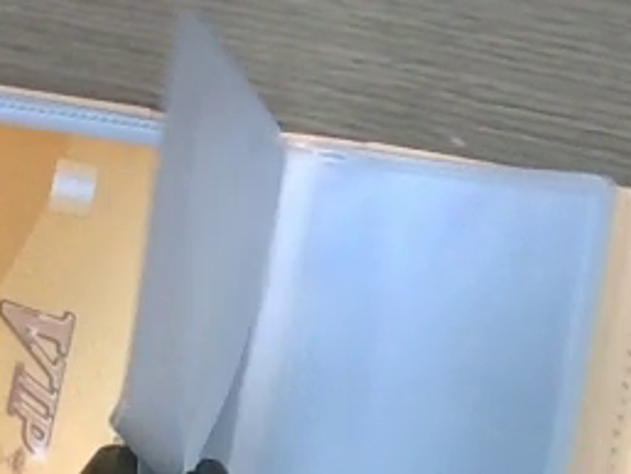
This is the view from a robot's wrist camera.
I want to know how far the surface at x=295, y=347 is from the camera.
0.180 metres

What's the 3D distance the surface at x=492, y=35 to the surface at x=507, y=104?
0.014 metres

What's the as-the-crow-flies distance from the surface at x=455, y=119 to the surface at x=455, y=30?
0.018 metres

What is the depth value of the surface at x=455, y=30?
0.202 metres

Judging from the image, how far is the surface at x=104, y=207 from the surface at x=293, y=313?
0.044 metres

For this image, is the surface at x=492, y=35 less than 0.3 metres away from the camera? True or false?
True

